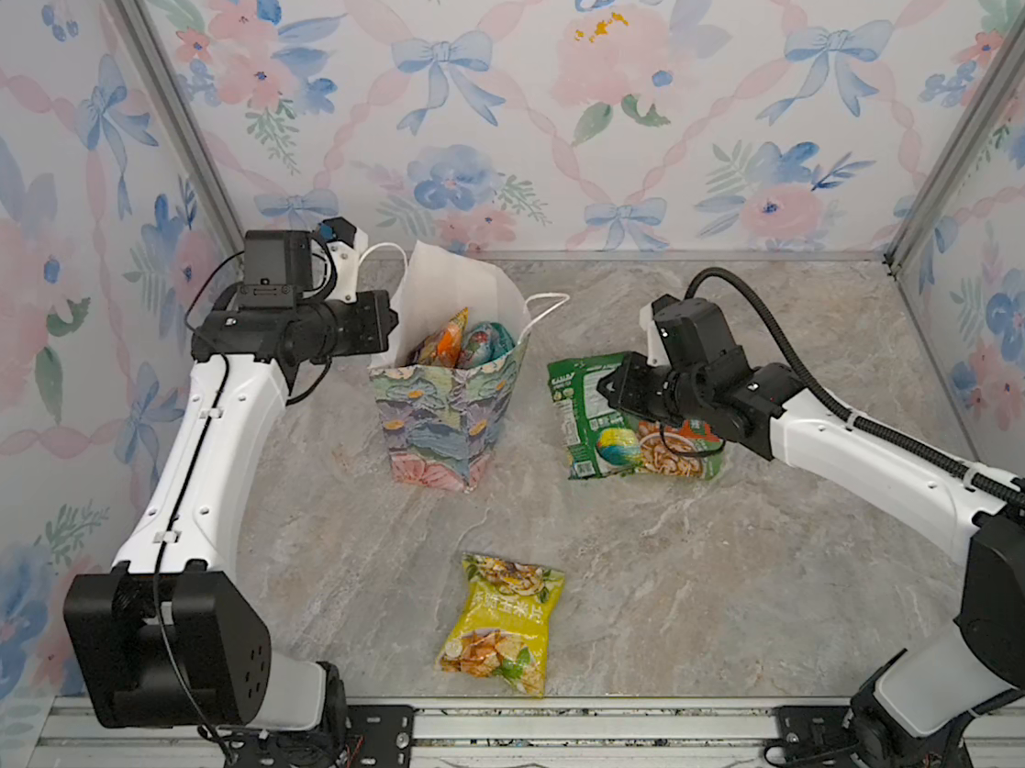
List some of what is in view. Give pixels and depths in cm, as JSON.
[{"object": "floral paper gift bag", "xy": [446, 427], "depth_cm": 83.9}, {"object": "yellow chips snack bag", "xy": [501, 627], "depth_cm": 80.1}, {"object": "orange Fox's fruits candy bag", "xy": [444, 347], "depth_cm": 88.6}]
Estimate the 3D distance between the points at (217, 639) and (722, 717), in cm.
61.1
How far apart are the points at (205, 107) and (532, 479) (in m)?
0.74
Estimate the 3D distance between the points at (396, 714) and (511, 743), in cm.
13.3
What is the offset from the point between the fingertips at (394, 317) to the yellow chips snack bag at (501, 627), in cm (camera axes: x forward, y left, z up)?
-2.2, -13.0, -36.3
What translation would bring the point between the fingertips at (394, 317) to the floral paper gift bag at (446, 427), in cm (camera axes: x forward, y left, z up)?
1.6, -6.1, -13.5
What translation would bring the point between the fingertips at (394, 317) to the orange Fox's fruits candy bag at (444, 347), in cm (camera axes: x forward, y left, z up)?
6.3, -5.3, -3.8
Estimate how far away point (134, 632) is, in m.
0.46
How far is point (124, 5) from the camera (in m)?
0.88
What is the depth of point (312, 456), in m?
0.98
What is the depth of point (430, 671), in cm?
79.4
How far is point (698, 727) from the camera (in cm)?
77.7
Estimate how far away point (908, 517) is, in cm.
52.0
